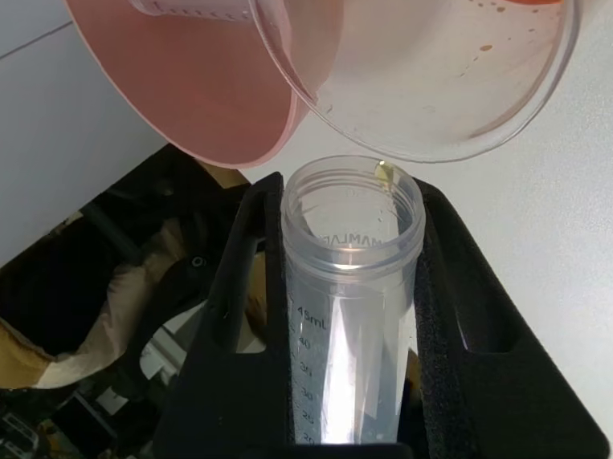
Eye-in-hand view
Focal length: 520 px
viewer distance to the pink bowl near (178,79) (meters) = 0.282
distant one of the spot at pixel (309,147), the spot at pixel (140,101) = spot at pixel (309,147)
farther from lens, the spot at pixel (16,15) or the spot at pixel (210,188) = spot at pixel (210,188)
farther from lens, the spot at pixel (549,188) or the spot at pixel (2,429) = spot at pixel (2,429)
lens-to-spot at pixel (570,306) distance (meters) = 0.279
